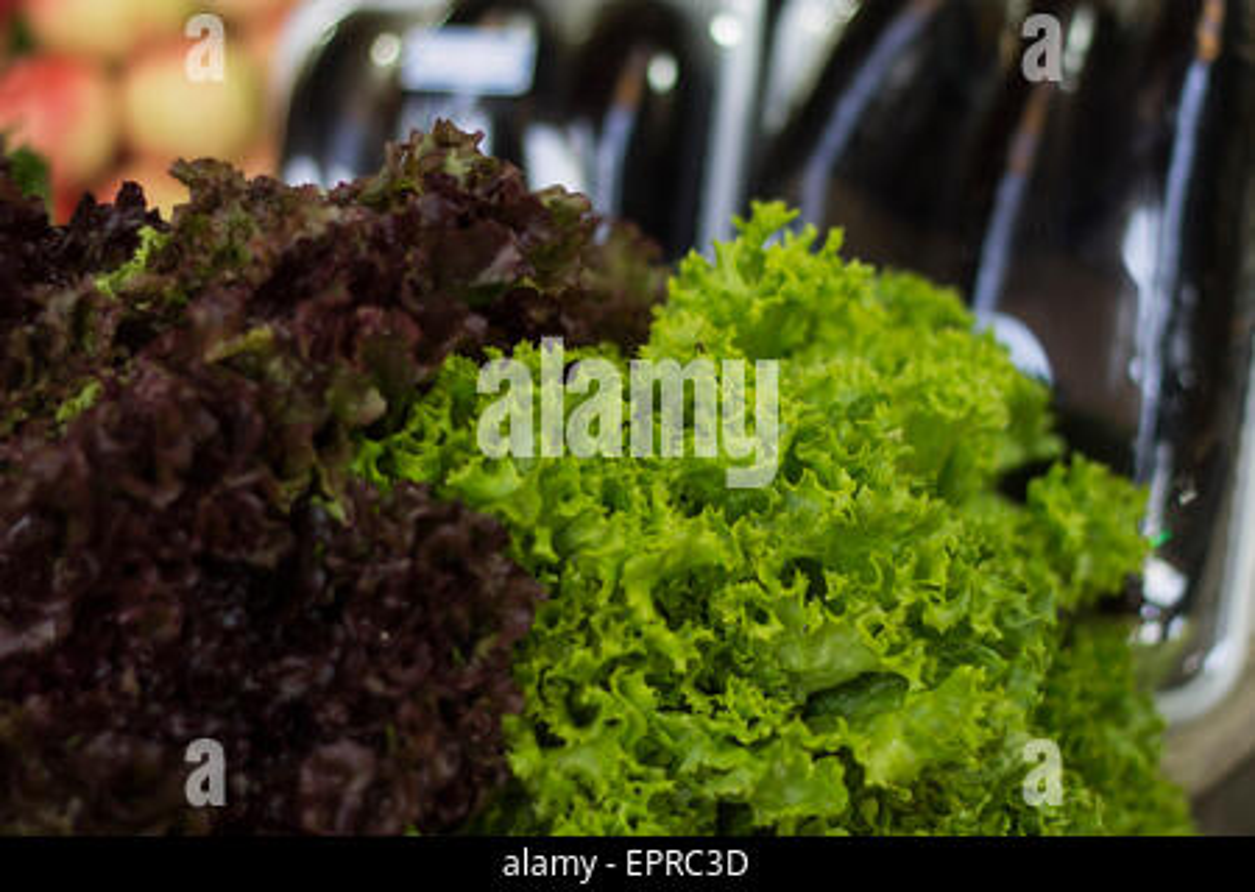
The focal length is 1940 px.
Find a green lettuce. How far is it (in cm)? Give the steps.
Position in the image: (815, 581)
Opposite edges: (358, 469), (1128, 659)
Apparent span = √((1128 - 358)² + (659 - 469)²) = 793 px
True span ≈ 23.9 cm
Depth = focal length × true span / apparent span = 1940 × 23.9 / 793 = 58.5 cm
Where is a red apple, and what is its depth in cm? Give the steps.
Position in the image: (191, 107)
Opposite edges: (124, 101), (260, 112)
Apparent span = √((260 - 124)² + (112 - 101)²) = 136 px
True span ≈ 7.3 cm
Depth = focal length × true span / apparent span = 1940 × 7.3 / 136 = 104.1 cm
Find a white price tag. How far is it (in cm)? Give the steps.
Position in the image: (469, 59)
Opposite edges: (405, 59), (534, 59)
Apparent span = 534 - 405 = 129 px
True span ≈ 6.2 cm
Depth = focal length × true span / apparent span = 1940 × 6.2 / 129 = 93.2 cm
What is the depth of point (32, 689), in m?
0.520
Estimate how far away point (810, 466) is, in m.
0.597
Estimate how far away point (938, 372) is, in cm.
65.9
